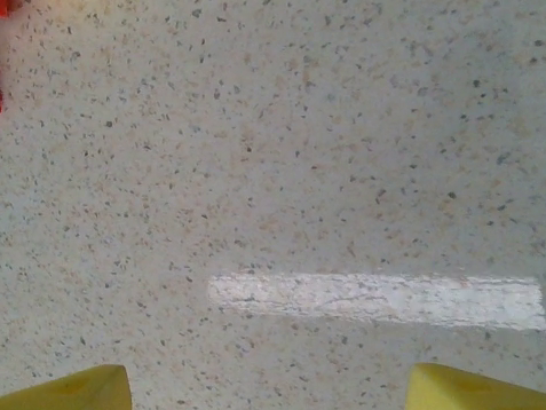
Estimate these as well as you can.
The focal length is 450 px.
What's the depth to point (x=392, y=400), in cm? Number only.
20.0
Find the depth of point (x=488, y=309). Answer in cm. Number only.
17.5
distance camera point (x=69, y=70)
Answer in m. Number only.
0.222
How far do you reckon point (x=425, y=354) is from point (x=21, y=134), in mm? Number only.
236
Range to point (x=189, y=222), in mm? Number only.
218
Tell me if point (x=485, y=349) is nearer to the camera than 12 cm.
No
